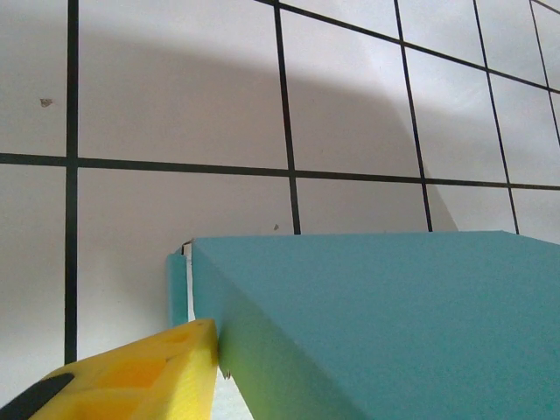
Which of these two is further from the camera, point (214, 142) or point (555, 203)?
point (555, 203)

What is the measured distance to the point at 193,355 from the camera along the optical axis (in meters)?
0.073

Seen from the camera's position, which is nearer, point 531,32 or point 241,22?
point 241,22

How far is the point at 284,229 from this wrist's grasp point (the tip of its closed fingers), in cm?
8.4

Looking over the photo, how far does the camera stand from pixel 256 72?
18.2 cm

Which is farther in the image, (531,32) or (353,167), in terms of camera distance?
(531,32)

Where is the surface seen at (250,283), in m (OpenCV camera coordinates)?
(-0.007, 0.019, 0.093)

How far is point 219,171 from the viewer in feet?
0.535

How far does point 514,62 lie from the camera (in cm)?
31.2

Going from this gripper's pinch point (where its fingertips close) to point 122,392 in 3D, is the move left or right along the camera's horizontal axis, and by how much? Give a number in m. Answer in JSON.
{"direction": "left", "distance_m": 0.028}

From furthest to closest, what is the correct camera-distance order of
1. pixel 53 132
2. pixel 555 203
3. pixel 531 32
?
pixel 531 32, pixel 555 203, pixel 53 132

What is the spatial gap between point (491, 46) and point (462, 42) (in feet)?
0.134

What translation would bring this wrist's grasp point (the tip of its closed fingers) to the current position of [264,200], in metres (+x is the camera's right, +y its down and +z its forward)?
(-0.008, -0.040, 0.078)

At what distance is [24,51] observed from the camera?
0.134m

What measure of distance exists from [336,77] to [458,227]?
0.131 m

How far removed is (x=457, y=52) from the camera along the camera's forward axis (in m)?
0.272

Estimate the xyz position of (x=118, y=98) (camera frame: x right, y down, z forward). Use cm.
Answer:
(-6.9, -4.9, 14.7)

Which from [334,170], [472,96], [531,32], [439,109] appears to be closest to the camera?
[334,170]

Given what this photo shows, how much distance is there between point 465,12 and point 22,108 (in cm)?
32.5

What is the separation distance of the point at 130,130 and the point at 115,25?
4.9 cm

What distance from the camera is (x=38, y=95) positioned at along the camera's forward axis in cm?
13.4

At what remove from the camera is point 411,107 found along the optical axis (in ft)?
0.771

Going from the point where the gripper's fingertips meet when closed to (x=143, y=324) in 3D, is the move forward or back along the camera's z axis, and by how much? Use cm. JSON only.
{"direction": "forward", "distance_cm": 4.3}

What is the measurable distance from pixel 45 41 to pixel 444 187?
235 mm

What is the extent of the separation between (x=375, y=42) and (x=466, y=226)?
140mm

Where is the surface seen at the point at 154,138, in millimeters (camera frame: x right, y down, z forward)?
(-54, -32, 152)

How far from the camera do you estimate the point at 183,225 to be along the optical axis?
0.151 metres
